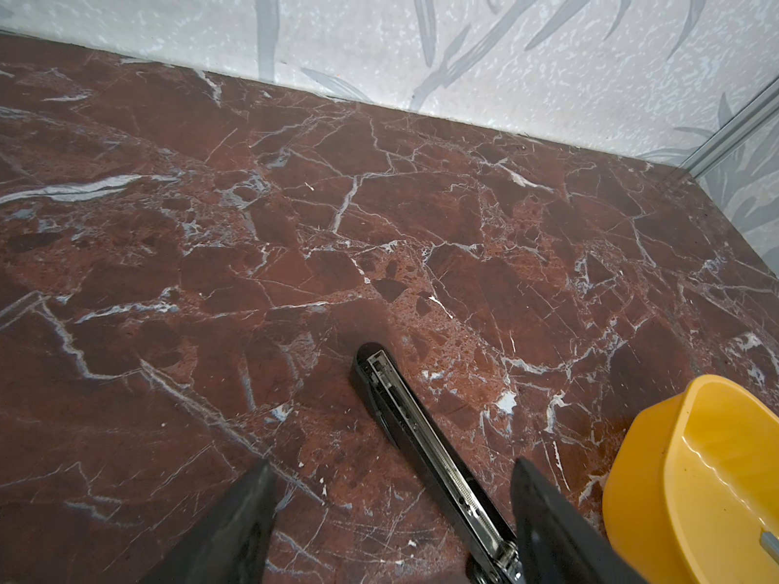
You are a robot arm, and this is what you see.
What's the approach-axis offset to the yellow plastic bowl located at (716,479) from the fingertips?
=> 11.8 centimeters.
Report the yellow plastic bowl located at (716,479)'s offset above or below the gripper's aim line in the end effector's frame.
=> 17.3 centimeters down.
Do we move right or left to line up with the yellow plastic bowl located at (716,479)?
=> Right.
